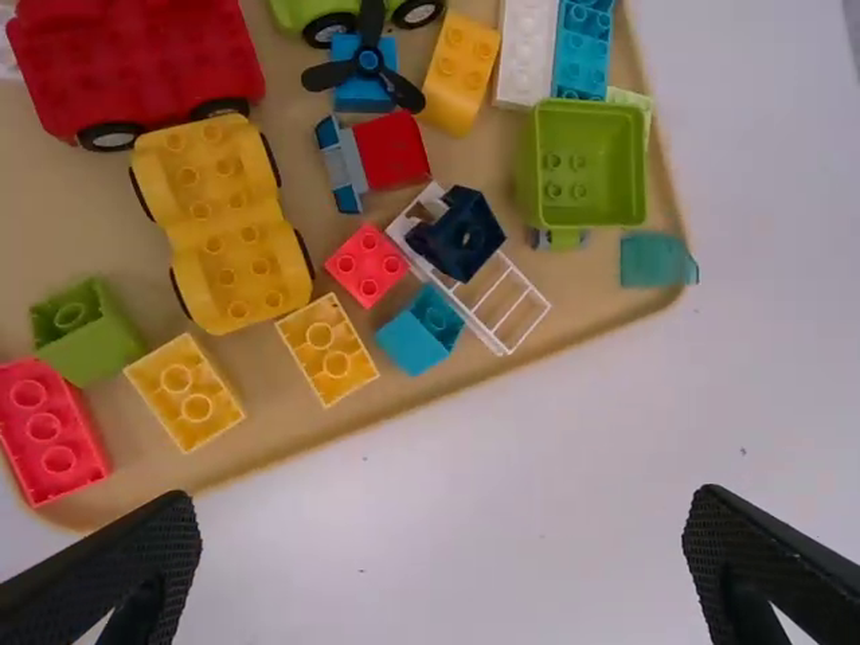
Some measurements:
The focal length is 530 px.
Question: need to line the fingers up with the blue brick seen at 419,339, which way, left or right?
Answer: left

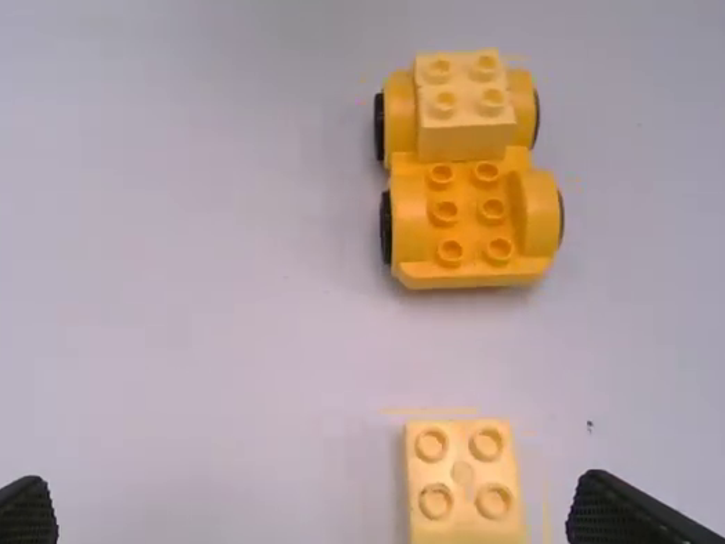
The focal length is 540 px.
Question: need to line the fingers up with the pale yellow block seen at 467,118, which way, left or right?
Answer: right

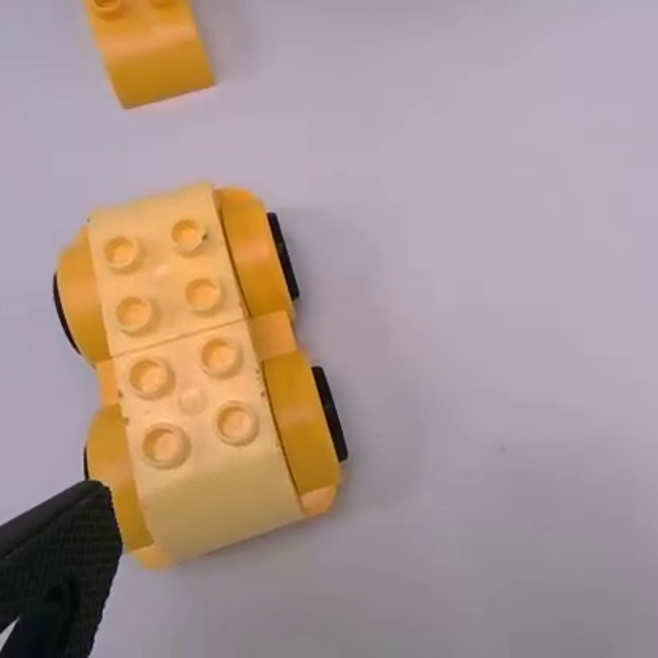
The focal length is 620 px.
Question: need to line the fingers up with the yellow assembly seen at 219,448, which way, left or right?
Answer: left

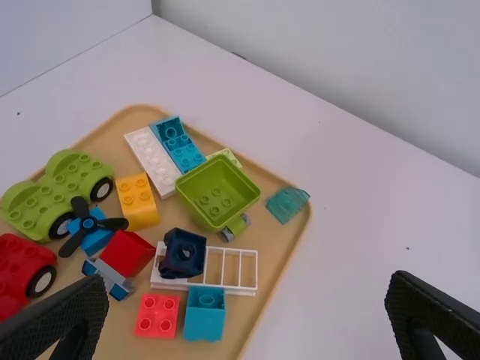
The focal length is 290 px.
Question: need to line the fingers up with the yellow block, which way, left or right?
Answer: left

